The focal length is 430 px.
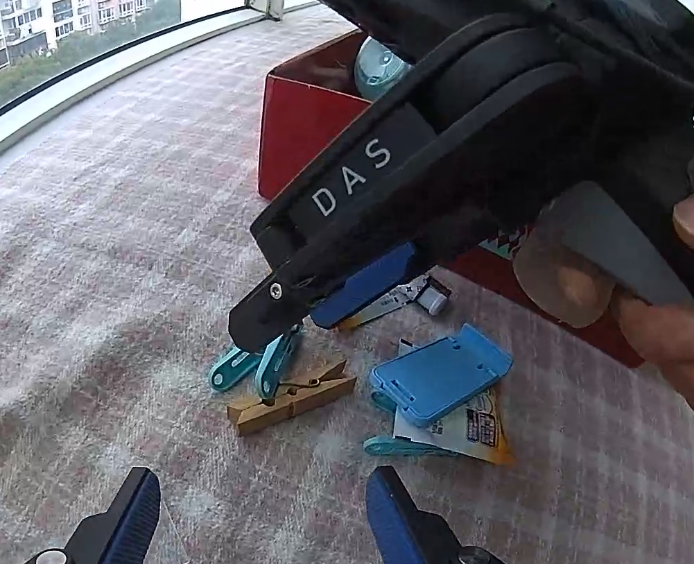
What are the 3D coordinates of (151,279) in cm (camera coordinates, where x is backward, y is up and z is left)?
(-21.4, 0.4, 10.5)

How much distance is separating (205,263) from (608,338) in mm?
266

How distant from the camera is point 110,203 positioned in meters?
0.251

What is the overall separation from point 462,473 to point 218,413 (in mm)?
115

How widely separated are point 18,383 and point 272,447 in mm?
126

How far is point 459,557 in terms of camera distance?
2.77 inches

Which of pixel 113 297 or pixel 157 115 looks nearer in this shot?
pixel 113 297

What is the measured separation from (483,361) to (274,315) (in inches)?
4.76

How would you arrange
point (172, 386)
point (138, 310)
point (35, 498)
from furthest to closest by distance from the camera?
point (138, 310)
point (172, 386)
point (35, 498)

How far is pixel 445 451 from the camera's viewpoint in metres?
0.176

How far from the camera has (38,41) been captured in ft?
1.006

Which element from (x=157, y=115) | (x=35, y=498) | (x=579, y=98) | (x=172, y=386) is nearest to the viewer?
(x=579, y=98)

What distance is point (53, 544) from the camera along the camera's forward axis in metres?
0.110

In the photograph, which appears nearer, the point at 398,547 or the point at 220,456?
the point at 398,547

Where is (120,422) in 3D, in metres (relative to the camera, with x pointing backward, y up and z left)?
(-0.155, -0.058, 0.096)

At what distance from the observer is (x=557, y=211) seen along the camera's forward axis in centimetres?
10.1

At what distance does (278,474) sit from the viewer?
0.158 meters

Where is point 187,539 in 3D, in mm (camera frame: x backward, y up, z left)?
(-130, -96, 58)

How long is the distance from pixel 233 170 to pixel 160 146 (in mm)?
71

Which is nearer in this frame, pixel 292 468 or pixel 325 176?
pixel 325 176

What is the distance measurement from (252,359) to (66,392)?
88mm

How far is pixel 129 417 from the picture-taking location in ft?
0.518

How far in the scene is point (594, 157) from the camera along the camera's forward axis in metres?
0.077
